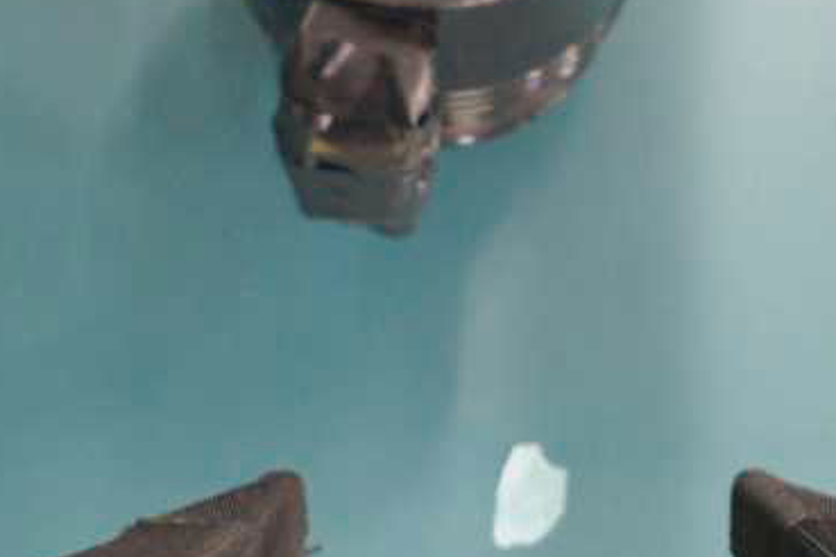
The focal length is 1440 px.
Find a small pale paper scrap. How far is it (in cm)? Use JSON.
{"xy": [529, 494], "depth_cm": 25.8}
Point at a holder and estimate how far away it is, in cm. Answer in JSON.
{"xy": [454, 35], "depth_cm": 21.3}
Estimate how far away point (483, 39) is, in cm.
21.7
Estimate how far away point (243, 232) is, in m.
0.26
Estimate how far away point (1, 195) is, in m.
0.26
